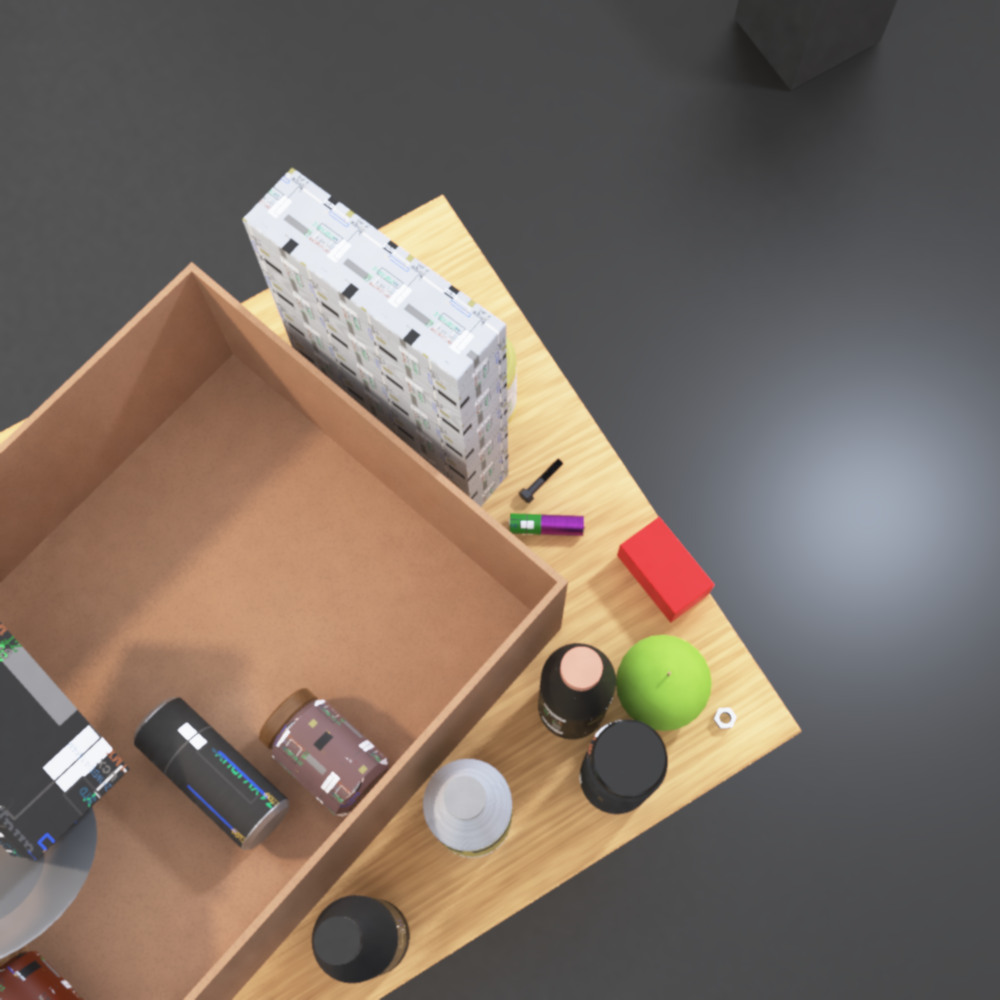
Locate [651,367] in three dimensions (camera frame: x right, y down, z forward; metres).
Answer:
(0.233, -0.204, 2.080)

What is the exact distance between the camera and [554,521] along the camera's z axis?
1.180 metres

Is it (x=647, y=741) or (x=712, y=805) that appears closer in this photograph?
(x=647, y=741)

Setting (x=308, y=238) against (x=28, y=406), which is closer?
(x=308, y=238)

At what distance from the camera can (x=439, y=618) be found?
1.171 meters

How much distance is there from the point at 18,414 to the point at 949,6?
1656 mm

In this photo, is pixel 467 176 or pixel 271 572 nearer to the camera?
pixel 271 572

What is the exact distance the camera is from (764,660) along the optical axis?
1.942 meters

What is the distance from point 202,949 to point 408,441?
17.50 inches

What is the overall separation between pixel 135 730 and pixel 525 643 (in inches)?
12.99

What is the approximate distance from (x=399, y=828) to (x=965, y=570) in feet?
3.807

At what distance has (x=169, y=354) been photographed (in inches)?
45.34

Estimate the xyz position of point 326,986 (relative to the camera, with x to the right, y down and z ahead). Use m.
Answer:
(-0.139, 0.390, 1.086)

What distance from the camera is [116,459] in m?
1.204

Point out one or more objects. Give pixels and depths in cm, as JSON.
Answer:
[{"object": "bottle", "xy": [575, 690], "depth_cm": 99.5}, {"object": "jar", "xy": [623, 766], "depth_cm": 99.2}]

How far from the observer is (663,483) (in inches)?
79.67

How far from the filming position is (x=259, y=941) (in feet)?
3.235

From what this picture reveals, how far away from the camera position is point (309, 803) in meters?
1.126
